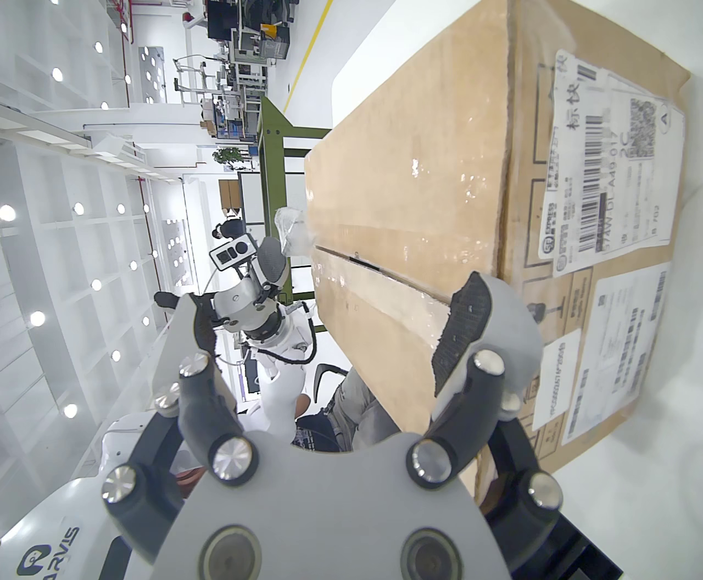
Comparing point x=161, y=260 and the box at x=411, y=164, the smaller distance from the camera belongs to the box at x=411, y=164.
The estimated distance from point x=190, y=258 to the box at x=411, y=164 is 7.01 meters.
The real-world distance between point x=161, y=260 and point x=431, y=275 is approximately 7.38 meters.
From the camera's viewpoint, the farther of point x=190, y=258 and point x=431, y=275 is point x=190, y=258.
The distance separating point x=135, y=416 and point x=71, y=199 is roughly 5.80 meters.
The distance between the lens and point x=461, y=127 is 0.10 meters.
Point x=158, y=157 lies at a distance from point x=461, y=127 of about 7.24 meters.
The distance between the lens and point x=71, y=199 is 4.16 meters.
